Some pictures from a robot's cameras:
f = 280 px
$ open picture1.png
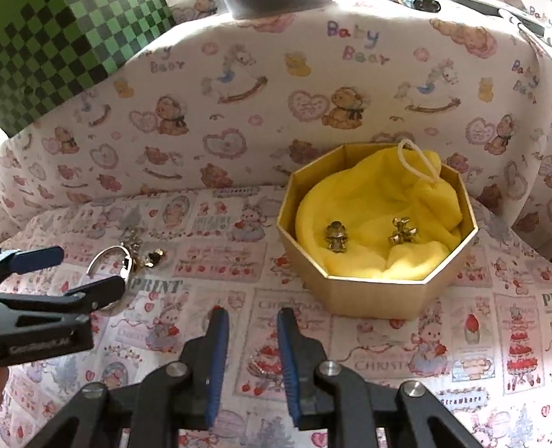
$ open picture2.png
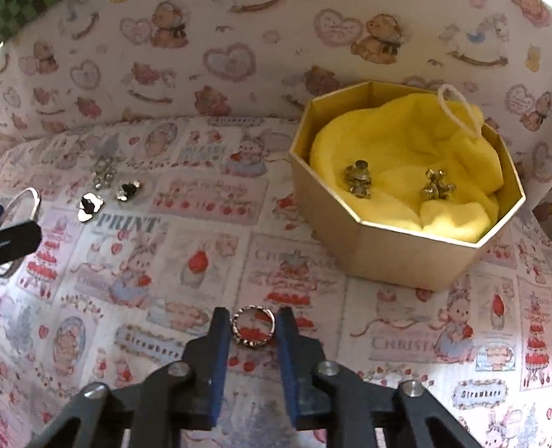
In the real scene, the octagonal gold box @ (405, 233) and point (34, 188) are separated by 29.5cm, point to point.
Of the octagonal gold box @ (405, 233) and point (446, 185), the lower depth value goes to the octagonal gold box @ (405, 233).
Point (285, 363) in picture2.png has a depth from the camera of 8.7cm.
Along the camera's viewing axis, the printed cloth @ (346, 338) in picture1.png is 15.3cm out.
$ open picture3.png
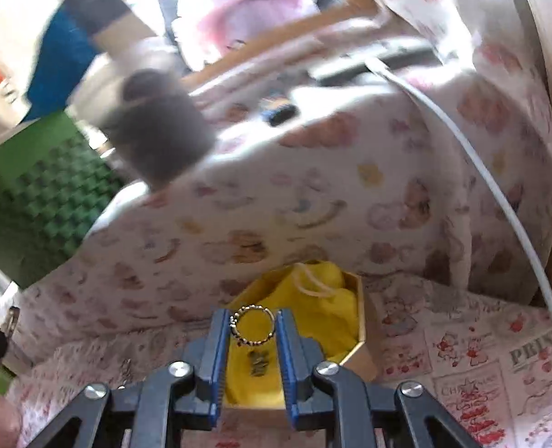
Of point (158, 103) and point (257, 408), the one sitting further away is point (158, 103).
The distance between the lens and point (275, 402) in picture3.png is 14.1cm.
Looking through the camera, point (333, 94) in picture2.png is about 15.5cm away.
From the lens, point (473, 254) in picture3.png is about 20.7cm away.
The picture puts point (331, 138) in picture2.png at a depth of 14.8cm.
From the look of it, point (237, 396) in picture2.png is 10.7cm from the camera.
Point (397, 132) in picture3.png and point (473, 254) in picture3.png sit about 14.2cm from each other.
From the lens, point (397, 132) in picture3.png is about 15.5cm away.
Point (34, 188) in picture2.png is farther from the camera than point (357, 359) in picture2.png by 8.0cm.
